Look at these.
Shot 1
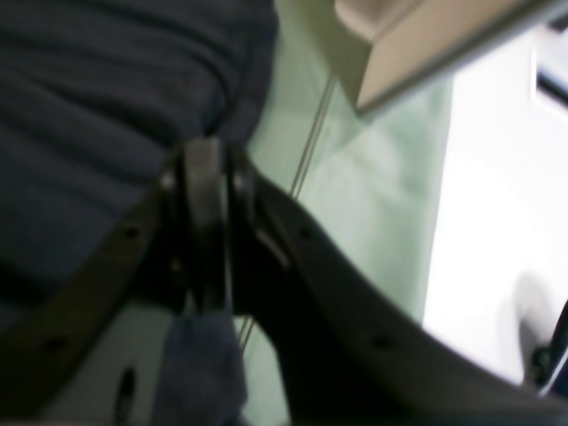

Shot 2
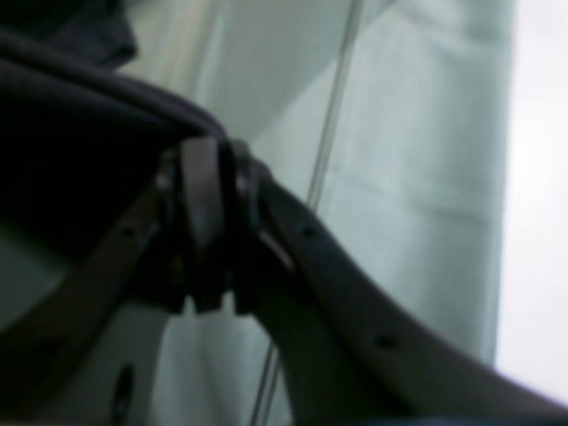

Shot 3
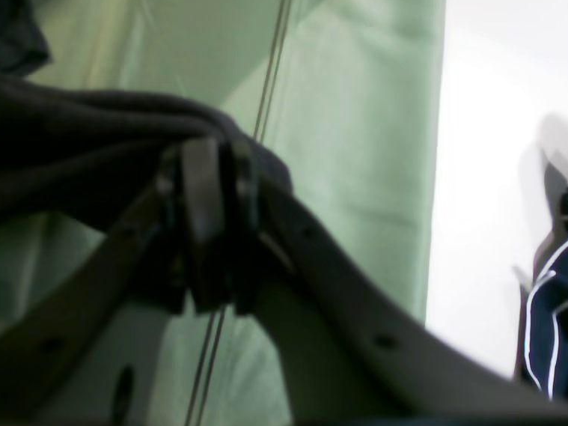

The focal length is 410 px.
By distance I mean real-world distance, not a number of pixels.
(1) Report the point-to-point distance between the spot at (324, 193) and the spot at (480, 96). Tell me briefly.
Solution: Somewhere around 8.4 inches.
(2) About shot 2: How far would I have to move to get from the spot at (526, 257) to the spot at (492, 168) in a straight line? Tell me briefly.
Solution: Close to 3.2 inches.
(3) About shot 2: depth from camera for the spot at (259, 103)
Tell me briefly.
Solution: That's 12.4 inches.
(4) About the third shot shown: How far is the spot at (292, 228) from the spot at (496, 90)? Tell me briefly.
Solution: I'd say 17.2 inches.
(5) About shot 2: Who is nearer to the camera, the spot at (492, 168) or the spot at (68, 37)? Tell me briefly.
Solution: Going with the spot at (68, 37).
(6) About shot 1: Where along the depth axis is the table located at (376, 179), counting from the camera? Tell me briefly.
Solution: Around 17.2 inches.
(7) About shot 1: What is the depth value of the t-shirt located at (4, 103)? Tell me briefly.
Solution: Close to 10.5 inches.
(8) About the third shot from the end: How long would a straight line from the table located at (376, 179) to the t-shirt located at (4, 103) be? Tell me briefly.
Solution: Straight line: 13.5 inches.
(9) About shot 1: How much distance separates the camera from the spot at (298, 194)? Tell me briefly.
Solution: It's roughly 15.1 inches from the lens.
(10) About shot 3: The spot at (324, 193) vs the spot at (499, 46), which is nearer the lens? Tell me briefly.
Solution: The spot at (324, 193) is closer.
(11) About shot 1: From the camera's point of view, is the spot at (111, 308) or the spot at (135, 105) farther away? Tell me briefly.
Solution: The more distant is the spot at (135, 105).
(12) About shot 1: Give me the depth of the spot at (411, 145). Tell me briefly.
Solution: Depth: 18.8 inches.
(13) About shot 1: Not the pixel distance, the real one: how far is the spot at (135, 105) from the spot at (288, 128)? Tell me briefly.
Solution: The distance is about 5.8 inches.
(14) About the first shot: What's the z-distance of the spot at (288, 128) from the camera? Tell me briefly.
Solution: About 15.5 inches.
